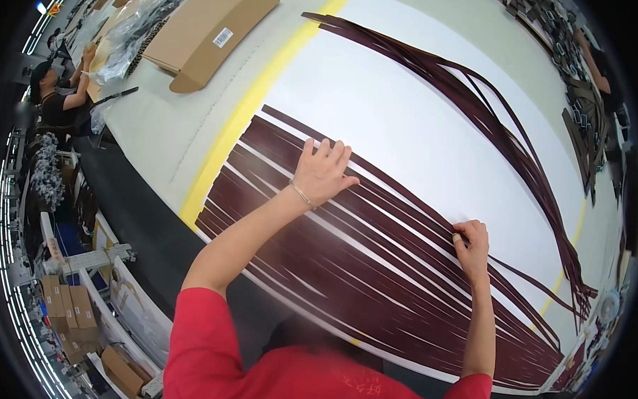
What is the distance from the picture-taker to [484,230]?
0.32 m

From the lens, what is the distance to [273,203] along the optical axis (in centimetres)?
32.9

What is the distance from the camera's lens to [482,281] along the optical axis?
288 mm

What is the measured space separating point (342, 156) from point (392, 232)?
16.6cm

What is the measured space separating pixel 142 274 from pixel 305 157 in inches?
70.45

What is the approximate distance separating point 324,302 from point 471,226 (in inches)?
12.80

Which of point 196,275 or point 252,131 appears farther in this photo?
point 252,131

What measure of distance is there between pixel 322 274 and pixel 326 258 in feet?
0.11

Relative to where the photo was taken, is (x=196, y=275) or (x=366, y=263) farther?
(x=366, y=263)

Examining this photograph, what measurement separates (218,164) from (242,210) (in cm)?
11.4

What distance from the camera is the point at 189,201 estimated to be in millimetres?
436

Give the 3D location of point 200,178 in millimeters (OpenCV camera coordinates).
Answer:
(-266, -47, 434)

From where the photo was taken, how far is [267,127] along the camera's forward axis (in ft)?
1.35

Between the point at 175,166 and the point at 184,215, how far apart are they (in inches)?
4.82

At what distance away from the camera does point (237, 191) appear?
0.43 metres

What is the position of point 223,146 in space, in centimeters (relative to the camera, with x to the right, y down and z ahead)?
(-20.5, -11.6, 42.5)

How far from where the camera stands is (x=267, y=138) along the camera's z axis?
41.3 cm

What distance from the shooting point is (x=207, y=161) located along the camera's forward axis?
1.412ft

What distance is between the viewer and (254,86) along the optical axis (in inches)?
16.30

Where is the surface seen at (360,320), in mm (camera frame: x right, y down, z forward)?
(89, 254, 400)
